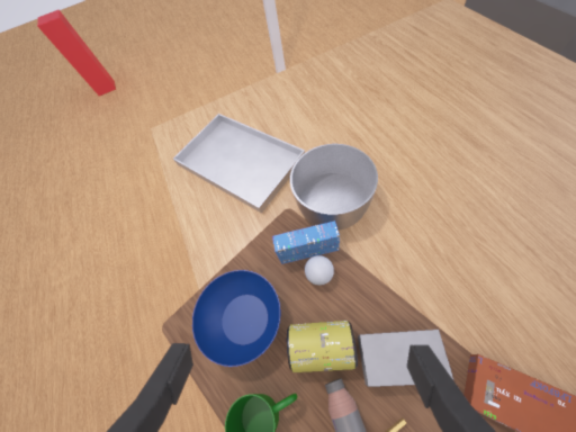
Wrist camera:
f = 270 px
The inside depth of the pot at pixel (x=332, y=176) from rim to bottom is 91 mm.
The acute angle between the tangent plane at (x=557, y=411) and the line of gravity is 90 deg.
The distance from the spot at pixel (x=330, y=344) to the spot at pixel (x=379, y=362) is 86 mm.
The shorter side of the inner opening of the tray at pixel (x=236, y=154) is 187 mm.
